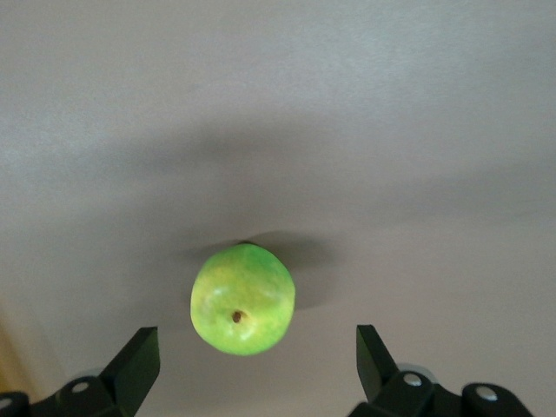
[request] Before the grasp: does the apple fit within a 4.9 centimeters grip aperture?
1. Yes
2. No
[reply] 2
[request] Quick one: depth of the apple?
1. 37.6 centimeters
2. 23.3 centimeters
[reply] 2
